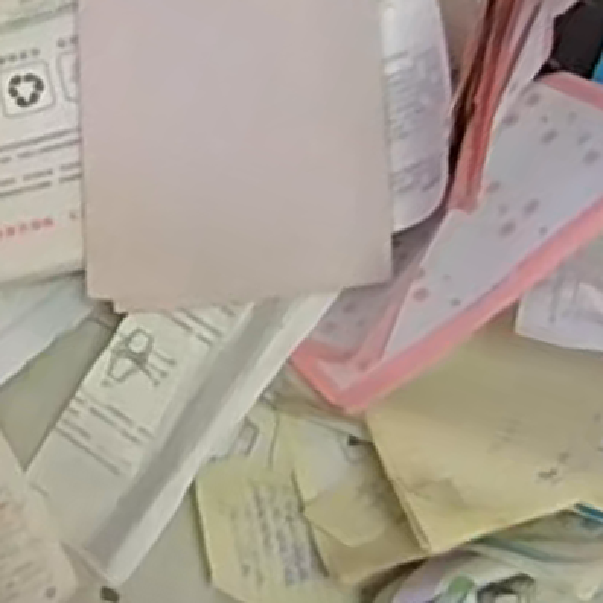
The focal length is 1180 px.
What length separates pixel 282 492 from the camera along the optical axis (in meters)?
0.795

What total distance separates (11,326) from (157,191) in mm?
141

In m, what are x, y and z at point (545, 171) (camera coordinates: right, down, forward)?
(0.166, -0.088, 0.845)

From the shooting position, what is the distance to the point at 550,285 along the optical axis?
759 mm

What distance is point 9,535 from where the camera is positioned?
0.787 m

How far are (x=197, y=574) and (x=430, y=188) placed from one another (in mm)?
298

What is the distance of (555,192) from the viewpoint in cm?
82.4

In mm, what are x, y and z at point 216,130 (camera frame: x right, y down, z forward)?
(-60, -118, 833)

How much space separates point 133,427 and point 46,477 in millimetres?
70

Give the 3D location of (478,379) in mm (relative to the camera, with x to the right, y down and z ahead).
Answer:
(116, 53, 789)

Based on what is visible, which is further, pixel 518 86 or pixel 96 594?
pixel 518 86

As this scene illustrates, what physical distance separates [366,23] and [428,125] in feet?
0.270

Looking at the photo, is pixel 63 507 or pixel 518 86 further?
pixel 518 86

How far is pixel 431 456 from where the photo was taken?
0.728 m

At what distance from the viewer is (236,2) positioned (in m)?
0.831

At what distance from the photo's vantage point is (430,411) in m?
0.760

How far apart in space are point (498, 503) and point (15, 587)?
32.7cm

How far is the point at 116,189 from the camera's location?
0.826m

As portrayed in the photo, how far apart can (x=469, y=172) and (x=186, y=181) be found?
0.227 metres

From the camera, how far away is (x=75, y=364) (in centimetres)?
82.6
